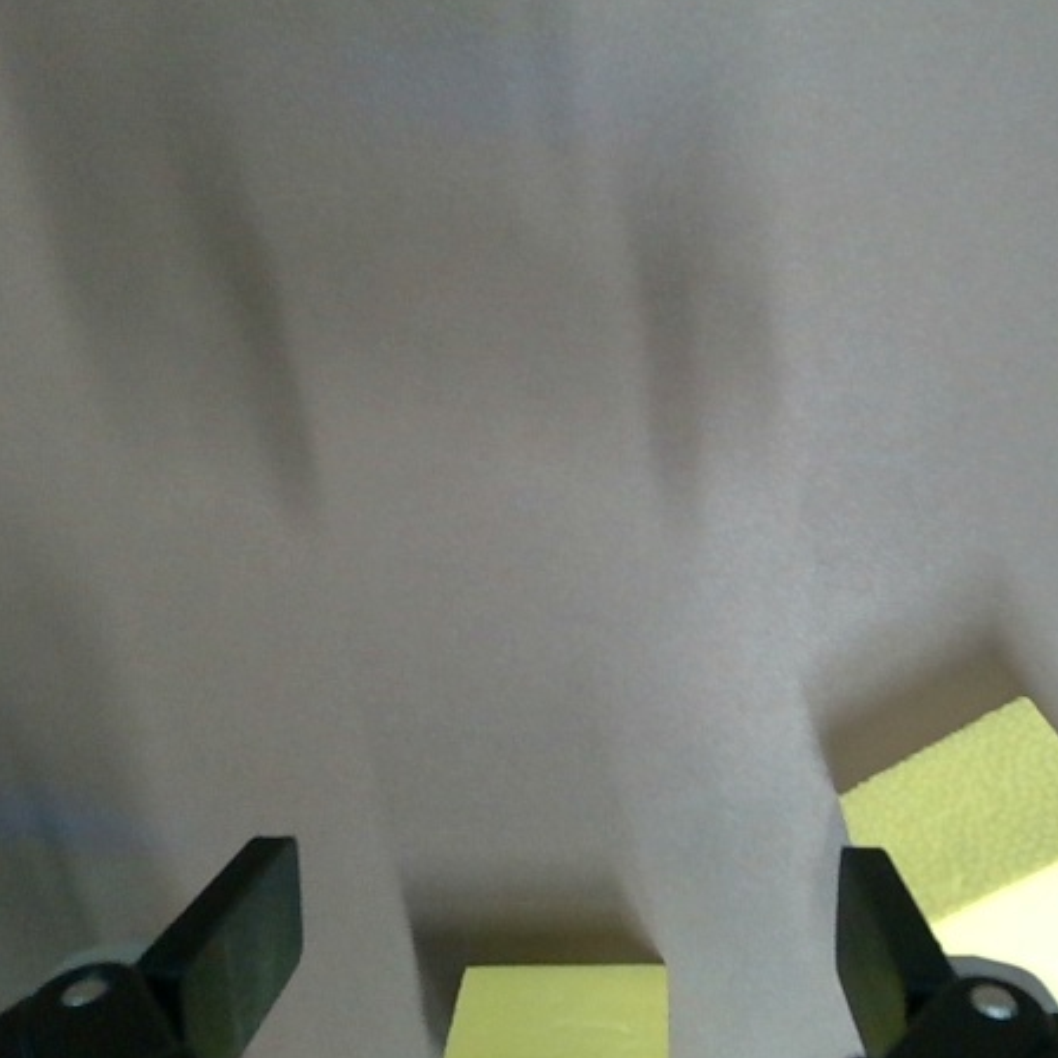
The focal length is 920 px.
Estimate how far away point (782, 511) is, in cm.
23.2
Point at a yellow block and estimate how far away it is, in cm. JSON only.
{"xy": [544, 1033], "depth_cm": 26.4}
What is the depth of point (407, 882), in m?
0.275
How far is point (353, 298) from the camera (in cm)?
21.5
